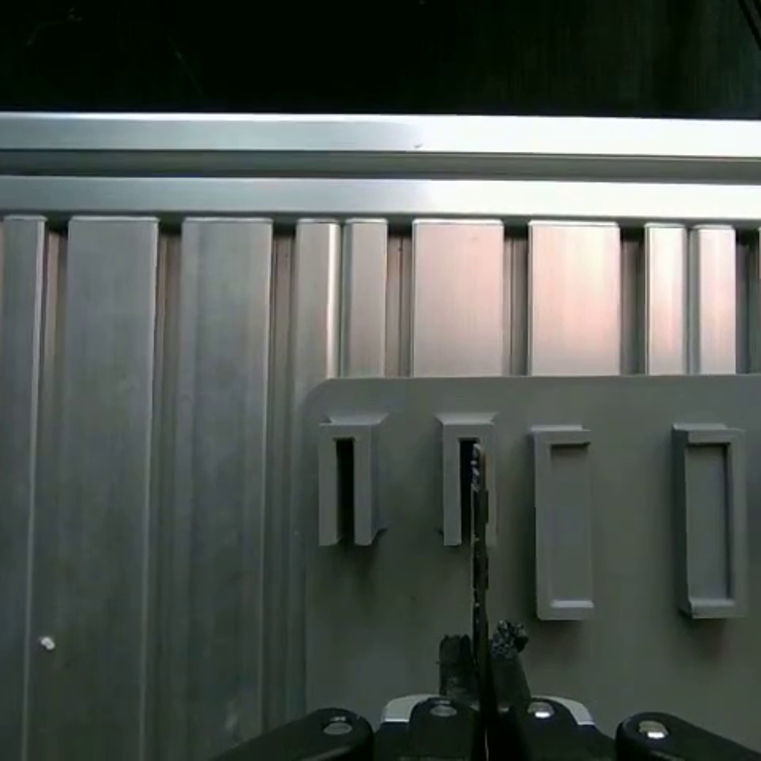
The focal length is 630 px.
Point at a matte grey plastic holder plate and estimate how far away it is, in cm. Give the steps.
Location: (638, 665)
Opposite edges: (614, 378), (617, 721)
Apparent size = √((617 − 614)² + (721 − 378)²) = 343 px
Real size ≈ 11.1 cm
Distance = focal length × real size ÷ apparent size = 630 × 11.1 ÷ 343 = 20.4 cm
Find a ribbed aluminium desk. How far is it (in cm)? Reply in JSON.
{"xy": [114, 474], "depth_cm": 21.0}
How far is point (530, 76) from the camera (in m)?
1.031
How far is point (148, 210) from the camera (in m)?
0.212
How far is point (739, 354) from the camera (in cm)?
21.5
